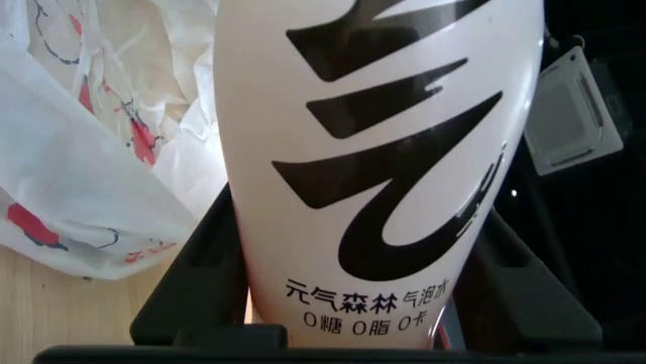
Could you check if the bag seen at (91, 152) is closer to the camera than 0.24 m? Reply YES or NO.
YES
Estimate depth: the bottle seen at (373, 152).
about 5.8 cm
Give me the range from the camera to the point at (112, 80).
about 25.2 cm
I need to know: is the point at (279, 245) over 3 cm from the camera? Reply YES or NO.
YES
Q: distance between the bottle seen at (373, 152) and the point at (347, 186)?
about 0.8 cm
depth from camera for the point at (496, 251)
about 8.6 cm
